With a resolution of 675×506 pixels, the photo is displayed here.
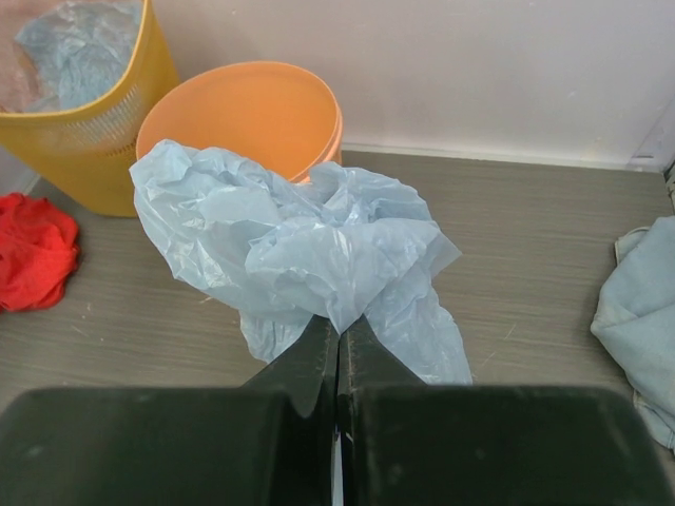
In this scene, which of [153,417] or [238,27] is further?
[238,27]

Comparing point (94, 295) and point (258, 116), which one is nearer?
point (258, 116)

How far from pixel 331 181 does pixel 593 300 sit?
0.571 metres

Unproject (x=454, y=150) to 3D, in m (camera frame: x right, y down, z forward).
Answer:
(0.205, -0.180, 0.797)

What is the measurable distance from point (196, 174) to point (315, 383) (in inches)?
3.89

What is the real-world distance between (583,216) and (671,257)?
13.7cm

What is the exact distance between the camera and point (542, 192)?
72.7 cm

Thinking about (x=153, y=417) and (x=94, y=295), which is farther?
(x=94, y=295)

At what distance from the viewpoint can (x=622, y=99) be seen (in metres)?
0.666

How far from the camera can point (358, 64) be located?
2.347 feet

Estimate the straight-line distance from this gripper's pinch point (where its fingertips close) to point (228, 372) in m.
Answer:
0.510

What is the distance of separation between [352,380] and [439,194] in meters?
0.696

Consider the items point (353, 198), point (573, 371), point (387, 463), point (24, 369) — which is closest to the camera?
point (387, 463)

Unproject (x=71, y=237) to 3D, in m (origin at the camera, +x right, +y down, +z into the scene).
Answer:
(-0.434, -0.025, 0.749)

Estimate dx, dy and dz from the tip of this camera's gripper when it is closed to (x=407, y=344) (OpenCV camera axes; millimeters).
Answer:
(23, 10, 1)

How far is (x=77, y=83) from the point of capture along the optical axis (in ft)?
2.264

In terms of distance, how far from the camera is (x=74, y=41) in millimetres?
680

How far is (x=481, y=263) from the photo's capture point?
66.7 centimetres

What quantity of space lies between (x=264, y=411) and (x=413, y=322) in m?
0.119

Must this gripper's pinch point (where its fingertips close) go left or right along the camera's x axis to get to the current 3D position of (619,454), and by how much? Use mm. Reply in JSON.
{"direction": "right", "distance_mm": 19}

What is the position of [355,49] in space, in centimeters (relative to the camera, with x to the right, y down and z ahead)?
(2.9, -31.0, 69.4)

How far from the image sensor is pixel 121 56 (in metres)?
0.683

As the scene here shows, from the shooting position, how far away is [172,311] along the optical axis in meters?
0.680

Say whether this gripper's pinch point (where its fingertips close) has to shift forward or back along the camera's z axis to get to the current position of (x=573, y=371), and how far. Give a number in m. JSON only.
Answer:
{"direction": "forward", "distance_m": 0.416}

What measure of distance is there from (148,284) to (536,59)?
66.7cm

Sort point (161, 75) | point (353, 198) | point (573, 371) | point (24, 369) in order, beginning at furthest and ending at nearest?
1. point (24, 369)
2. point (161, 75)
3. point (573, 371)
4. point (353, 198)

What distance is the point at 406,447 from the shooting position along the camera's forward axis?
0.031 meters
